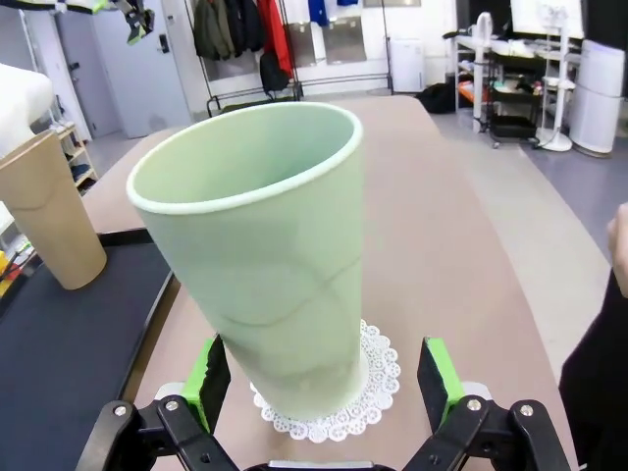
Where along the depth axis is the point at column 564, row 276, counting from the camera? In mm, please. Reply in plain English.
The range from the camera to the point at column 564, row 276 is 1263 mm.

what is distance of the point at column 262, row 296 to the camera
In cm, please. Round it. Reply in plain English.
The z-distance from the camera to the point at column 262, row 296 is 11 cm.

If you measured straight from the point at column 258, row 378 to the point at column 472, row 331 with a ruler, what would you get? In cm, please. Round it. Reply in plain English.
A string stretched from the point at column 258, row 378 to the point at column 472, row 331 would measure 15 cm.

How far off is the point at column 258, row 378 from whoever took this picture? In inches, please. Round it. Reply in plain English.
The point at column 258, row 378 appears at a camera distance of 6 in.

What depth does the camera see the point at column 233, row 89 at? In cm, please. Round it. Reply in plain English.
The estimated depth of the point at column 233, row 89 from the camera is 367 cm.

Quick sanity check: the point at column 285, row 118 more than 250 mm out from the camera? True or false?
False

